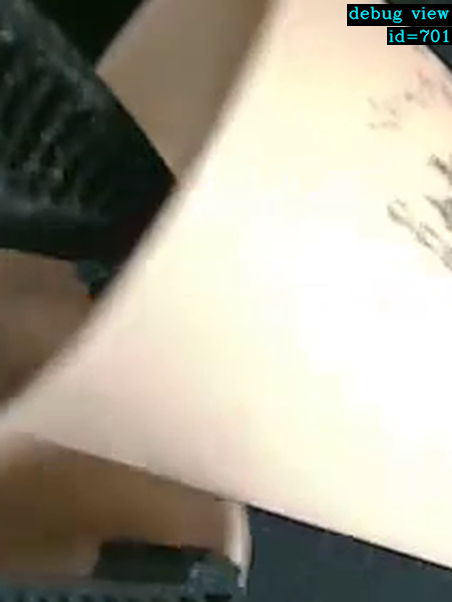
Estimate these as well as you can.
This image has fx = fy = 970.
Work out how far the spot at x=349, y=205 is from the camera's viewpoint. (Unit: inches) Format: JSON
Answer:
{"value_in": 4.0}
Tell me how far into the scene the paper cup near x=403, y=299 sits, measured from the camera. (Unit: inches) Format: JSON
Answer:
{"value_in": 4.2}
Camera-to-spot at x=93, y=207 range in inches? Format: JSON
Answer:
{"value_in": 4.2}
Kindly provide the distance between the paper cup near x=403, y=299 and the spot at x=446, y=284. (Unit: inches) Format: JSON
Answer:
{"value_in": 0.2}
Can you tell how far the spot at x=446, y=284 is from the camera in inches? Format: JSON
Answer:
{"value_in": 4.3}
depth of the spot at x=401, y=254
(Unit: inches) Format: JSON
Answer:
{"value_in": 4.2}
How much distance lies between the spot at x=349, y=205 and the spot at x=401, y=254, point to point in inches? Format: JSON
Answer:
{"value_in": 0.4}
